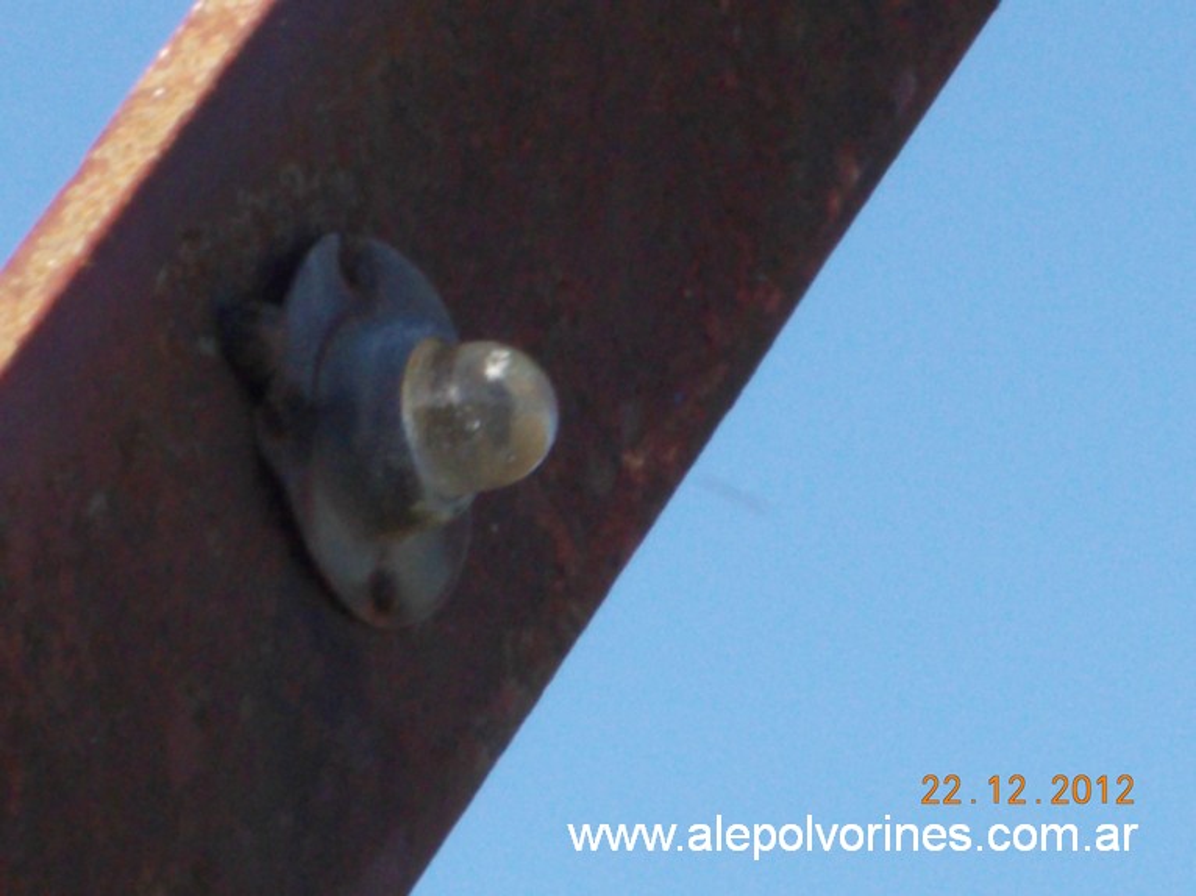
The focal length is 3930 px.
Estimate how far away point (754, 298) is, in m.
1.213
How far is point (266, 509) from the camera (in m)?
1.016
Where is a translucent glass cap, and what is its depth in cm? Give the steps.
Location: (476, 416)
Edge pixels: (417, 345), (526, 473)
Size in the image = √((526 − 417)² + (473 − 345)²) = 168 px
Physical size ≈ 4.4 cm
Distance from the camera = focal length × physical size / size in the image = 3930 × 4.4 / 168 = 102.9 cm
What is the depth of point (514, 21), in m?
1.123
